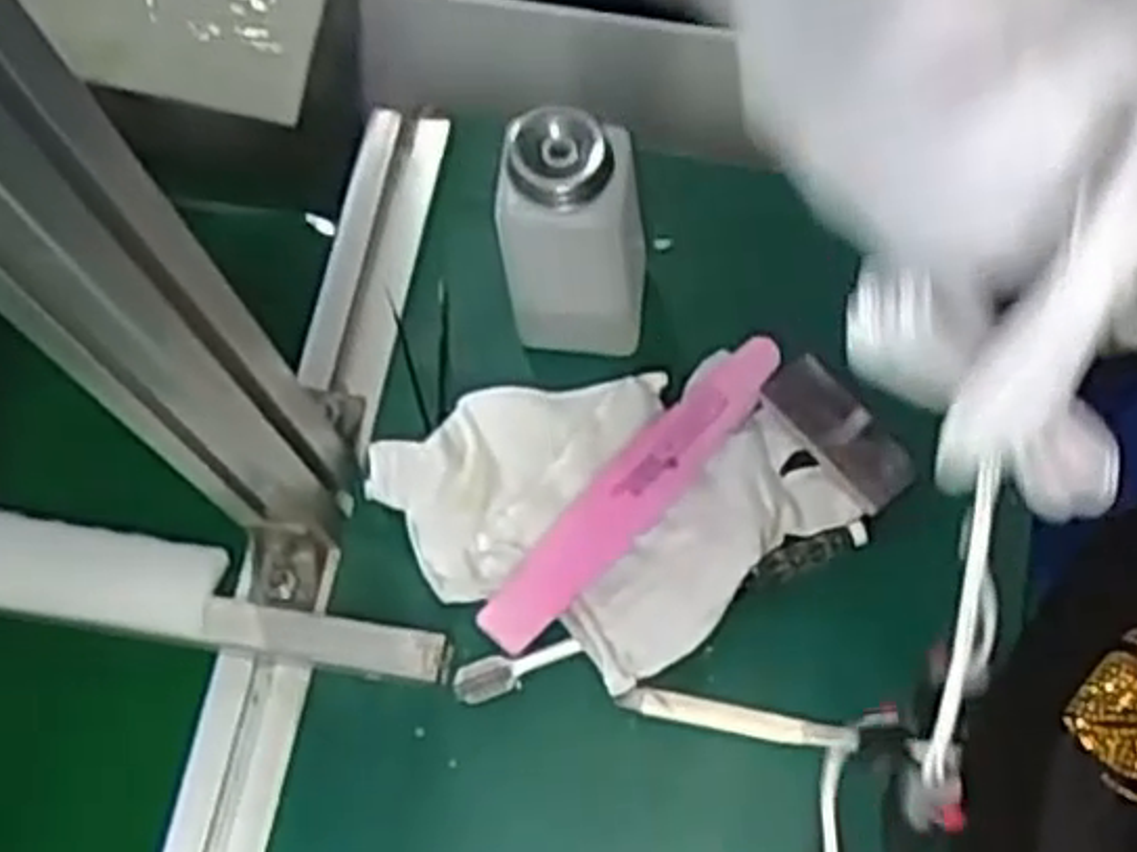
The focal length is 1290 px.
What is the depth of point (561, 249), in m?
0.509
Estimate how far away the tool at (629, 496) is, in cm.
55.0
